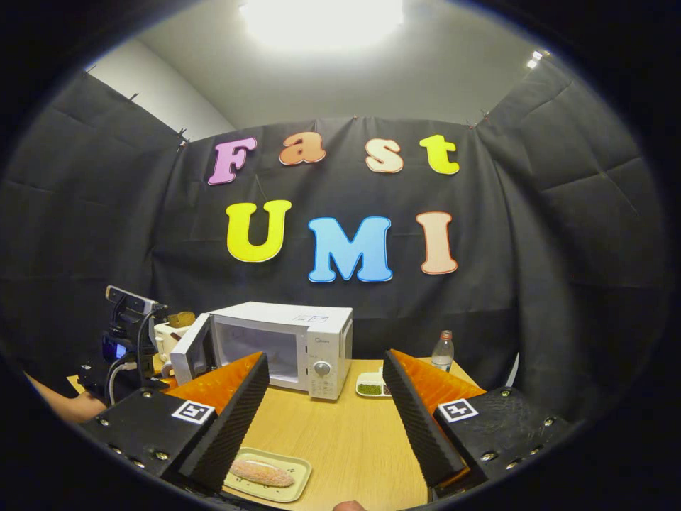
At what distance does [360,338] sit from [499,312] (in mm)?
612

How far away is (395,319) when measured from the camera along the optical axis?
86.3 cm

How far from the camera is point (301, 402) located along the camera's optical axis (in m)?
0.457

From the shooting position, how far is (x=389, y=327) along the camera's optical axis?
86.1 cm

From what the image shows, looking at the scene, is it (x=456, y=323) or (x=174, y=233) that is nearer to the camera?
(x=456, y=323)

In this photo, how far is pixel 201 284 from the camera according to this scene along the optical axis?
0.956 meters

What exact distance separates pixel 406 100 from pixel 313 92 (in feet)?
3.352

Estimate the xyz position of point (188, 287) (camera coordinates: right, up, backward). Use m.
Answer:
(-0.766, -0.179, -0.951)

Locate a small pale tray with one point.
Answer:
(296,470)

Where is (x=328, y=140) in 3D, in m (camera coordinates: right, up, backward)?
(-0.051, 0.675, -1.040)

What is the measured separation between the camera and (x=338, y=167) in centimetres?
100.4

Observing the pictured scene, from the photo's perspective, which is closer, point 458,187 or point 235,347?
point 235,347

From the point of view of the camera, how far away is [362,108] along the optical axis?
210.7 centimetres

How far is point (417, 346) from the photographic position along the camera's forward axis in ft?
2.715

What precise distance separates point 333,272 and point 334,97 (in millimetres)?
2319

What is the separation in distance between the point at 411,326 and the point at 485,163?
937 millimetres

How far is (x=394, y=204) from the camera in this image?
94.3cm

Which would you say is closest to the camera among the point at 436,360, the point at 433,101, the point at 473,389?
the point at 473,389
